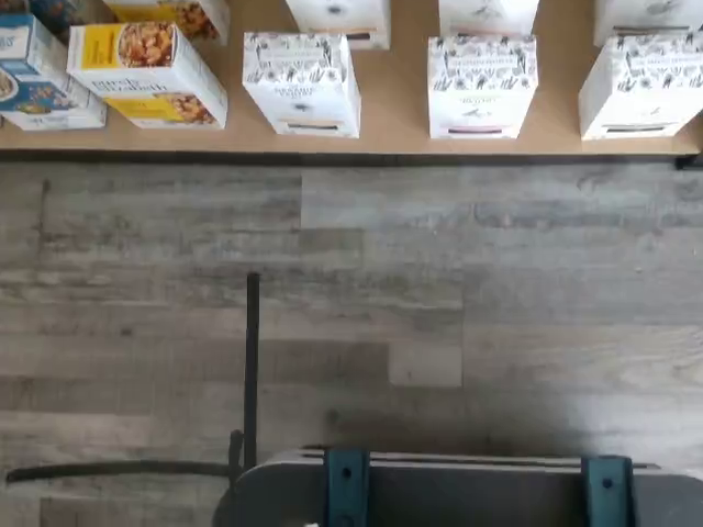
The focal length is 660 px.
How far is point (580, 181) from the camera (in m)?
0.973
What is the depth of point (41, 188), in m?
1.070
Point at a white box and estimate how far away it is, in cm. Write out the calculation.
Pixel: (299, 79)
Endpoints: (242, 84), (356, 86)
Apparent size = sqrt((356 - 242)^2 + (86 - 84)^2) = 114 px
Real size ≈ 14.0 cm
Depth = focal length * real size / apparent size = 660 * 14.0 / 114 = 81.1 cm
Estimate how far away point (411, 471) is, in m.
0.628
